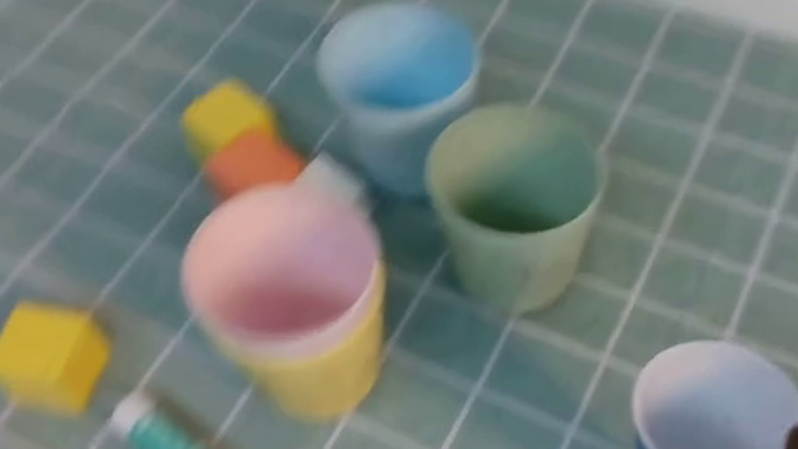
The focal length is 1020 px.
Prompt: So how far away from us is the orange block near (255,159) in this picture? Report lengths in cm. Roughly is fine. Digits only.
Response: 52

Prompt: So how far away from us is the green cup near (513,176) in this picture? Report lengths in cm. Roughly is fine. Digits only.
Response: 51

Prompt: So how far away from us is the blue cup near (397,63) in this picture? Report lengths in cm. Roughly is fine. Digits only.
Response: 54

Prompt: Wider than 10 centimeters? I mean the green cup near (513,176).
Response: no

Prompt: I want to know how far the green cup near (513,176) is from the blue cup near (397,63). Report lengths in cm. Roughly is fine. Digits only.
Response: 9

